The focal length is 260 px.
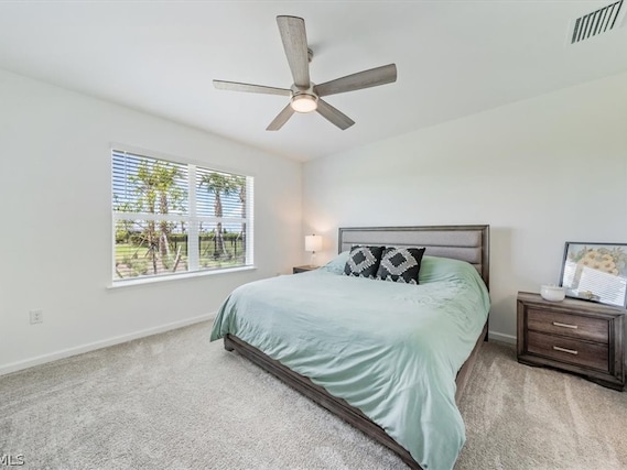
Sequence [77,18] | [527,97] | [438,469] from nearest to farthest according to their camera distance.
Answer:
[438,469], [77,18], [527,97]

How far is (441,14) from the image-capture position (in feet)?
5.42

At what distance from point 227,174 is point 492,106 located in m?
3.33

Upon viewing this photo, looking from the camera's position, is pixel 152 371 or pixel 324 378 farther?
pixel 152 371

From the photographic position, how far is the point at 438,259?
288cm

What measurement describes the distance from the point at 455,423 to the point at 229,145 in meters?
3.75

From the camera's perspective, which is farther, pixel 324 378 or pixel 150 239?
pixel 150 239

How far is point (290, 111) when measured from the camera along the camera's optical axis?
84.6 inches

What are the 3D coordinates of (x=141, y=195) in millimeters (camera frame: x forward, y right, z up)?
(2880, -2011, 463)

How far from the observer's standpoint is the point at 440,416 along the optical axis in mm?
1185

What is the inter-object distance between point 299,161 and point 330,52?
2841 mm

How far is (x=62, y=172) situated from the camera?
2289 mm

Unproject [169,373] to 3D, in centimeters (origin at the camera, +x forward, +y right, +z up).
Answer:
(209, -122, -116)

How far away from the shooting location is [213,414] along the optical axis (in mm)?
1646

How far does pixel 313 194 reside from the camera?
15.4ft

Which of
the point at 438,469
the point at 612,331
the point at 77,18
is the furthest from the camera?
the point at 612,331

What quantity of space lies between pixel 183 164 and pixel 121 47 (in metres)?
1.51

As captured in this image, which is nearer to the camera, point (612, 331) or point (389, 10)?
point (389, 10)

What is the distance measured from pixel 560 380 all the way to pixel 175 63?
12.9 ft

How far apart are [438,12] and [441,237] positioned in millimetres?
2247

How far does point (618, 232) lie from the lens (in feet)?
8.02

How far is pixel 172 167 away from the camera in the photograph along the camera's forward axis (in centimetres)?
312

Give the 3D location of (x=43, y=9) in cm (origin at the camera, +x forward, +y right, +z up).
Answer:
(147, -165, 138)
